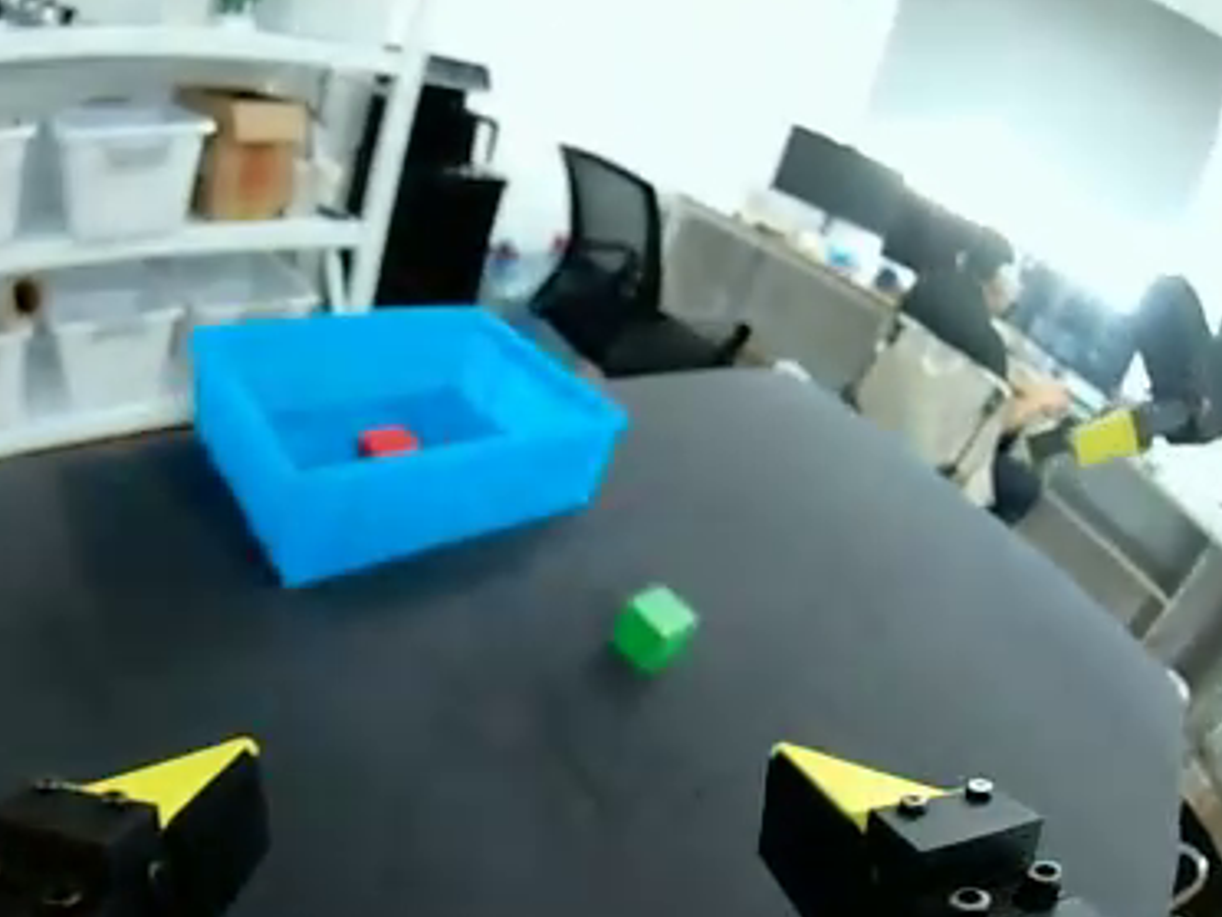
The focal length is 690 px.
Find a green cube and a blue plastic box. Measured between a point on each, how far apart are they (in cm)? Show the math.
Green cube: pixel (655, 629), depth ≈ 34.4 cm
Blue plastic box: pixel (543, 468), depth ≈ 40.8 cm
Offset across the image ≈ 10.0 cm
Depth offset = 40.8 - 34.4 = 6.4 cm
Straight-line distance = √(offset across the image² + depth offset²) = √(10.0² + 6.4²) = 11.9 cm
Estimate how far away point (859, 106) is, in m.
2.860
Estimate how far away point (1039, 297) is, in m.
2.185
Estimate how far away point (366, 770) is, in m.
0.264
